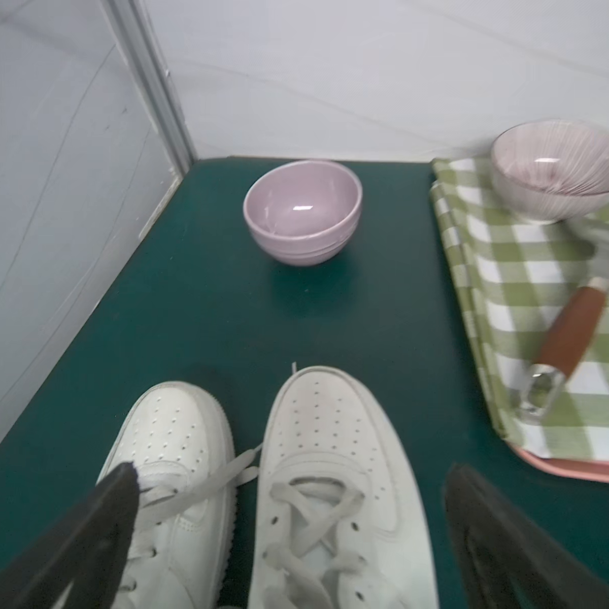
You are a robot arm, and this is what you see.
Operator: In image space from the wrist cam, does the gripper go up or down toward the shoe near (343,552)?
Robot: Down.
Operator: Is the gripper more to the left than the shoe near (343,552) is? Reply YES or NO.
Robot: YES.
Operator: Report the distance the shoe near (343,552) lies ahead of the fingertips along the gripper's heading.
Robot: Around 2.3 centimeters.
